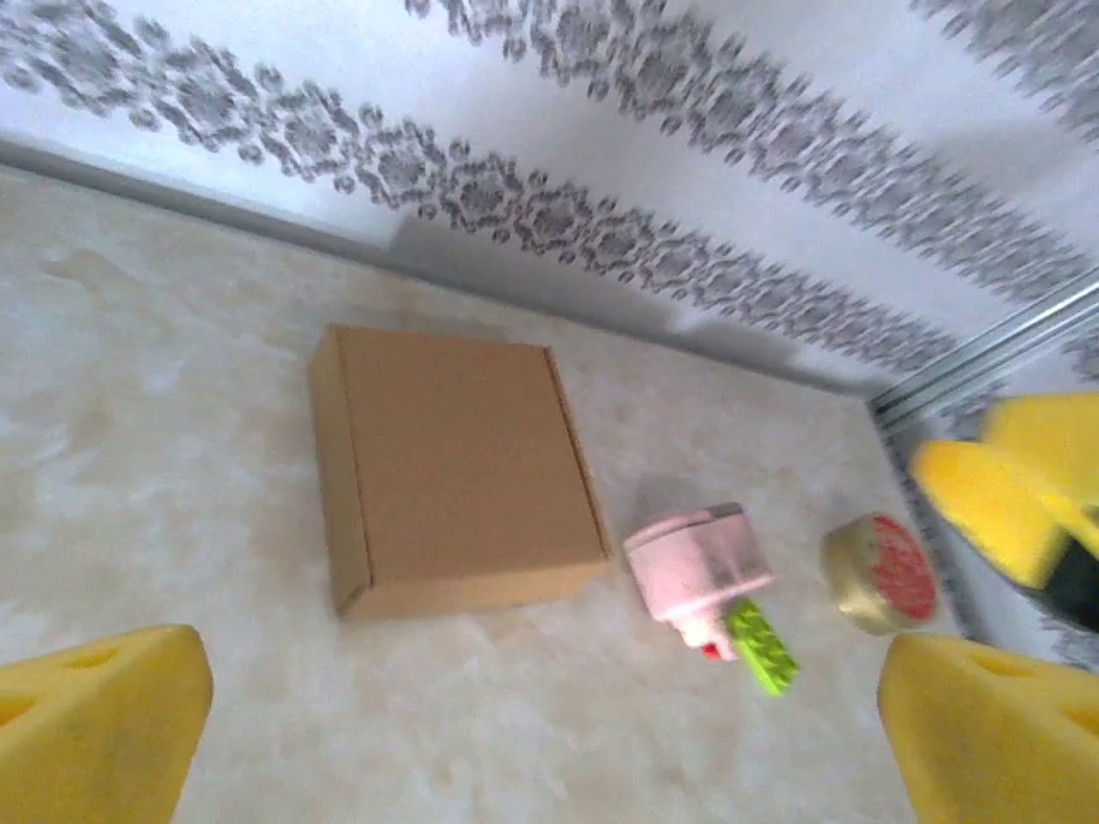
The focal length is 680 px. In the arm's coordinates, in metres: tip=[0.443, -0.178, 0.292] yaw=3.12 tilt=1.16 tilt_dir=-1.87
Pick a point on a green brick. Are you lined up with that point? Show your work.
Green brick: at (761, 644)
Where the gripper would land if lowered vertically: (199, 820)
Error right in the image ≈ 0.339 m
Error up in the image ≈ 0.124 m
Image right, in the arm's axes = (cos(yaw), sin(yaw)) = (cos(3.12), sin(3.12)) = (-1.000, 0.022)
Image up, in the arm's axes = (-sin(yaw), cos(yaw)) = (-0.022, -1.000)
Move = error right · image right + error up · image up = 0.339 · (-1.000, 0.022) + 0.124 · (-0.022, -1.000) = (-0.342, -0.117) m
Goal = tip + move = (0.443, -0.178) + (-0.342, -0.117) = (0.101, -0.295) m
Length of the move = √((-0.342)² + (-0.117)²) = 0.361 m
Lined up (within 0.02 m)? 0.361 ≥ 0.02, so no
